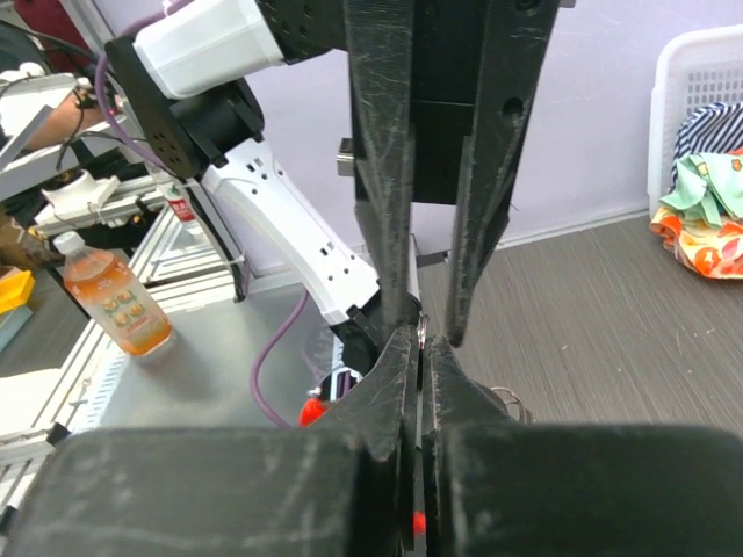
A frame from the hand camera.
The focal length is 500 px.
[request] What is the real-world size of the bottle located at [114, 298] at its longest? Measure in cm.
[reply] 20.4 centimeters
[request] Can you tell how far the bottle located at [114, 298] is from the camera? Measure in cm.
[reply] 69.4 centimeters
